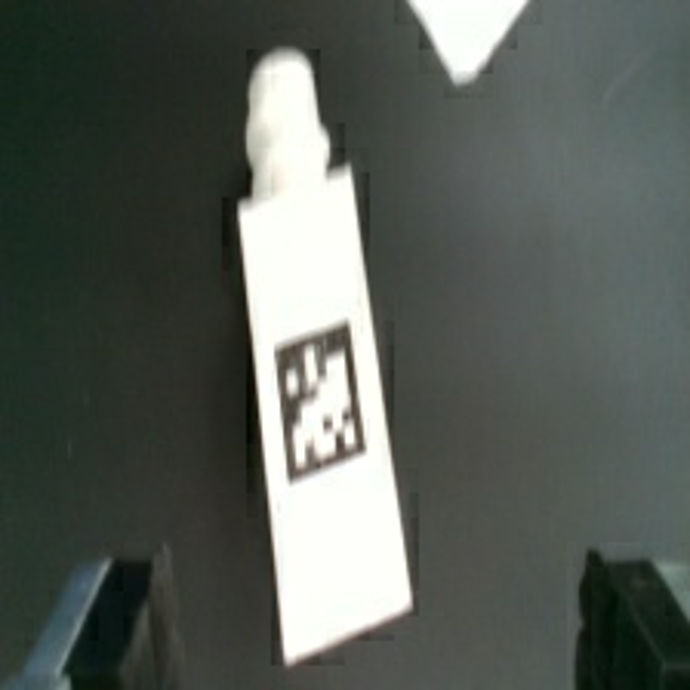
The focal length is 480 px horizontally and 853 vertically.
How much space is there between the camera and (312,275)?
126 millimetres

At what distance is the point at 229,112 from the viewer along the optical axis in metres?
0.165

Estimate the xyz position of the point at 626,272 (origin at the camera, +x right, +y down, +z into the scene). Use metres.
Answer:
(0.092, -0.013, 0.163)

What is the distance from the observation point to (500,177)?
0.166m

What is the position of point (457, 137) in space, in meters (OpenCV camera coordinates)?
(0.037, -0.039, 0.168)

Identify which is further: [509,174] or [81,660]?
[509,174]

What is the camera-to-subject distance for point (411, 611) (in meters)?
0.144

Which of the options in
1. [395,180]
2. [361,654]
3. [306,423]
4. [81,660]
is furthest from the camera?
[395,180]

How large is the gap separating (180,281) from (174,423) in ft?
0.085

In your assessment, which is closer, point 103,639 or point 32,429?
point 103,639

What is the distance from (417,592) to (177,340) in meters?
0.086

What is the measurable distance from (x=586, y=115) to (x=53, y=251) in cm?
18.0

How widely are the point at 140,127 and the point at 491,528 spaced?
135 millimetres

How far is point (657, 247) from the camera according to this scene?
16.5 centimetres

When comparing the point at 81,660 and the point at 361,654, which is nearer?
the point at 81,660

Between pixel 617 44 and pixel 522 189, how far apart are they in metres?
0.050

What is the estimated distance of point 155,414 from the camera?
0.149 m

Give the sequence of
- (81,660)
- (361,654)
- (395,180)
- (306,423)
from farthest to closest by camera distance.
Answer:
1. (395,180)
2. (361,654)
3. (306,423)
4. (81,660)

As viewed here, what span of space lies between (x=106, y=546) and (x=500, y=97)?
0.151 meters

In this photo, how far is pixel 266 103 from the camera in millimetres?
139

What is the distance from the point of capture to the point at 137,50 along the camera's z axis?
0.549 ft

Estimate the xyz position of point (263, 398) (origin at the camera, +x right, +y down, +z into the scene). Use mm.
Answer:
(-21, 8, 120)

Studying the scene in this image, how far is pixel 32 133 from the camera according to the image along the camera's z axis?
16.1 cm
